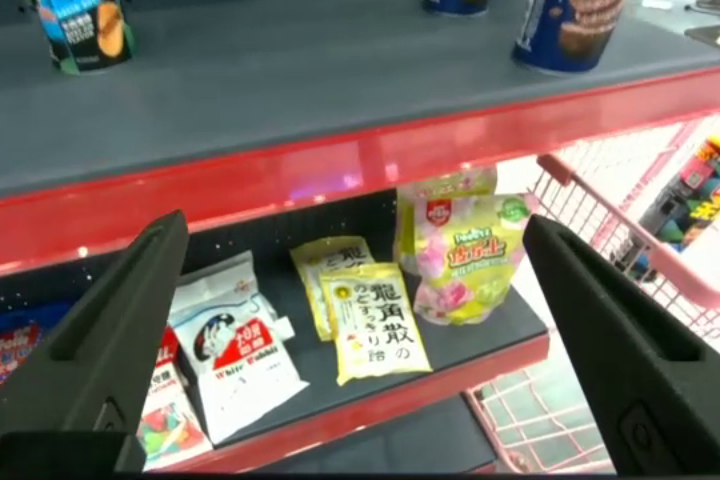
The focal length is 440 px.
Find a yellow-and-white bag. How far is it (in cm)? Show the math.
Pixel: (374, 320)
Edge pixels: (330, 329), (412, 314)
Size in pixels = √((412 − 330)² + (329 − 314)²) = 83 px
True size ≈ 12.4 cm
Depth = focal length × true size / size in pixels = 440 × 12.4 / 83 = 65.7 cm
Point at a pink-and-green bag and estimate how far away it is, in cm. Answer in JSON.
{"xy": [467, 254], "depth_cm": 59.4}
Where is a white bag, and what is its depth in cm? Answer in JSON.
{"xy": [227, 354], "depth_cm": 58.2}
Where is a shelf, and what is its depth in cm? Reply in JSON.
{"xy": [300, 100], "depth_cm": 30.3}
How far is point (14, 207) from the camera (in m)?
0.23
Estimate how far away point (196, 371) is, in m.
0.57
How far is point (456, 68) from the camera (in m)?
0.34
